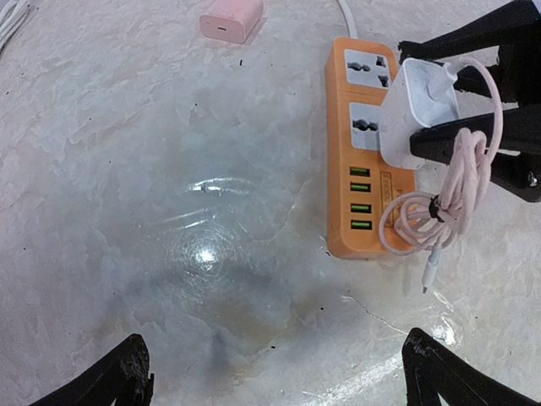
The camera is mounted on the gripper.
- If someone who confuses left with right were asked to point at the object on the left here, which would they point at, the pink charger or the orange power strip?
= the orange power strip
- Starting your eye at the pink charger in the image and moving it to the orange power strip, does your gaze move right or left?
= right
